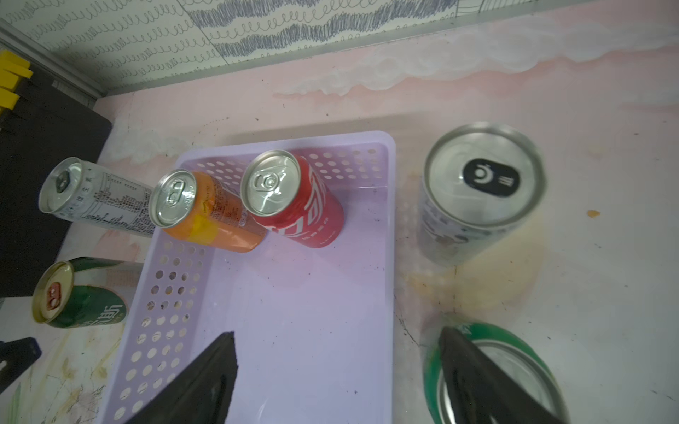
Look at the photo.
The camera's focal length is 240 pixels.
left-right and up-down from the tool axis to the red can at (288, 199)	Left: 3.8 centimetres, then up: 1.1 centimetres
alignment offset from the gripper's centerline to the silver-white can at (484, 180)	Right: 7.2 centimetres, then up: 4.7 centimetres
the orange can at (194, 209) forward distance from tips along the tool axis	12.5 centimetres
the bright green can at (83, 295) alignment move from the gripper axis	Left: 24.7 centimetres, then down: 8.7 centimetres
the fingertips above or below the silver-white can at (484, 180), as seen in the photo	Below
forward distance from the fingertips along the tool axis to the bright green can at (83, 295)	10.6 centimetres
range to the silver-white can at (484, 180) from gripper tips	9.8 centimetres
